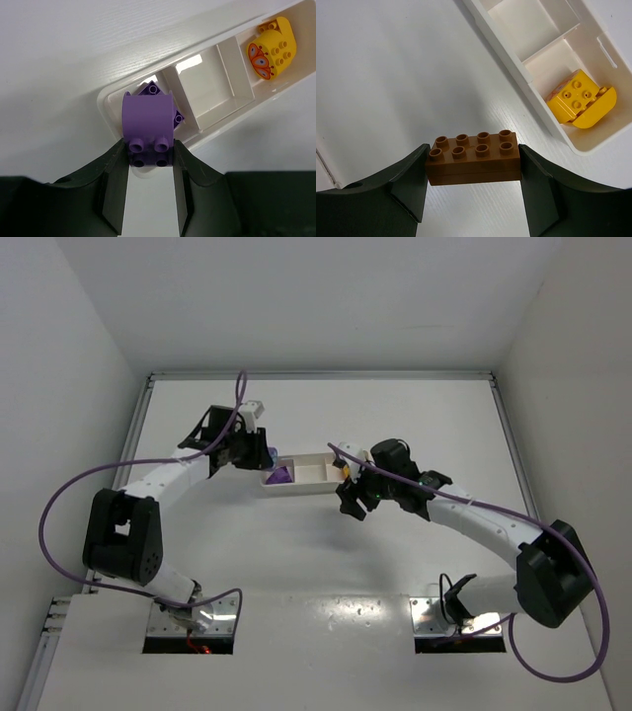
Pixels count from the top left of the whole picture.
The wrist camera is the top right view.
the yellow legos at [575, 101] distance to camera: 0.214 m.
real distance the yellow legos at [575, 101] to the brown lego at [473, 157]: 0.150 m.
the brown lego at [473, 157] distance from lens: 0.125 m.
